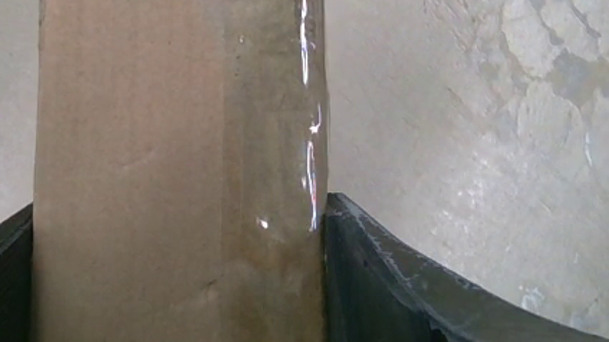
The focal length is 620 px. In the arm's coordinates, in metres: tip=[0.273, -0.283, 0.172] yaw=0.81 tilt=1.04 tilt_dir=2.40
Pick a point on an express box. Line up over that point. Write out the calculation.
Express box: pixel (163, 127)
Where the gripper would land: (194, 204)
Offset right in the picture ~ -0.005 m
Offset up in the picture ~ 0.014 m
Picture right, in the arm's axes = (cos(yaw), sin(yaw)) = (cos(0.81), sin(0.81)) = (0.689, 0.724)
Picture up, in the arm's axes = (-sin(yaw), cos(yaw)) = (-0.724, 0.689)
Move = offset right * picture right + offset up * picture up = -0.005 * (0.689, 0.724) + 0.014 * (-0.724, 0.689) = (-0.014, 0.006) m
Goal = tip + move = (0.273, -0.283) + (-0.014, 0.006) = (0.259, -0.277) m
Distance to move = sqrt((-0.014)**2 + 0.006**2) = 0.015 m
Lined up to begin with (within 0.02 m)? 0.015 < 0.02, so yes
